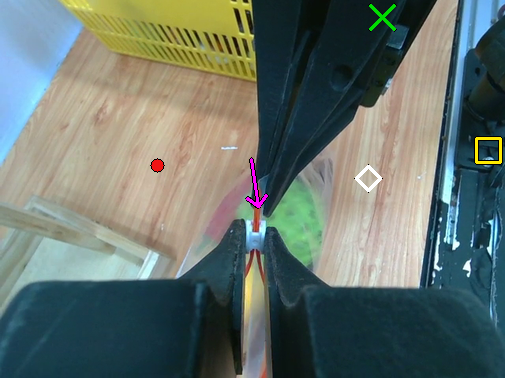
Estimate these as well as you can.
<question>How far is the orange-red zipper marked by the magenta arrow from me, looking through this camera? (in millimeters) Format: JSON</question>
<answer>{"value_mm": 155}</answer>
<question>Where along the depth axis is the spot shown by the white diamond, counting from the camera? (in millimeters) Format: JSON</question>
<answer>{"value_mm": 427}</answer>
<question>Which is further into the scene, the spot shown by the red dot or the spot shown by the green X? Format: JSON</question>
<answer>{"value": "spot shown by the red dot"}</answer>
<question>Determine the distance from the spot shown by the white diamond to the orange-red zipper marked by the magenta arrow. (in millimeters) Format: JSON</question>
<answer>{"value_mm": 313}</answer>
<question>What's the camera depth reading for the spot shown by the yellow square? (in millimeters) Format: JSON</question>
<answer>{"value_mm": 405}</answer>
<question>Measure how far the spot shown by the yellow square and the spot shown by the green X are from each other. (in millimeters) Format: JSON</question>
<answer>{"value_mm": 412}</answer>
